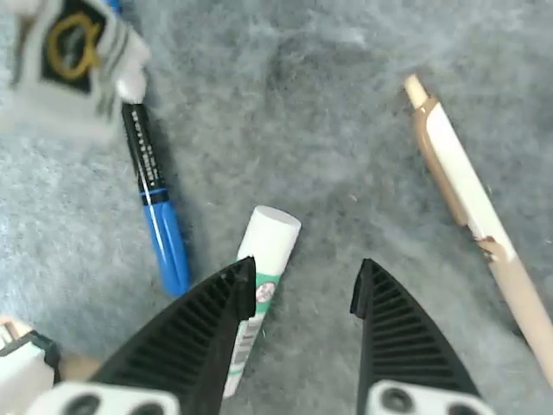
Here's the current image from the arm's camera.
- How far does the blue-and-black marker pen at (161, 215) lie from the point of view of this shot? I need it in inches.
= 6.4
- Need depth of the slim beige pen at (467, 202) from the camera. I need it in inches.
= 5.8
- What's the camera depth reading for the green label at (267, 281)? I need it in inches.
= 6.1
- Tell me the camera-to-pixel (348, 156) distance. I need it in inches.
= 6.2
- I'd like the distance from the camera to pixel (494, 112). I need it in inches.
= 5.8
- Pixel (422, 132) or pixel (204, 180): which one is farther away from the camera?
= pixel (204, 180)
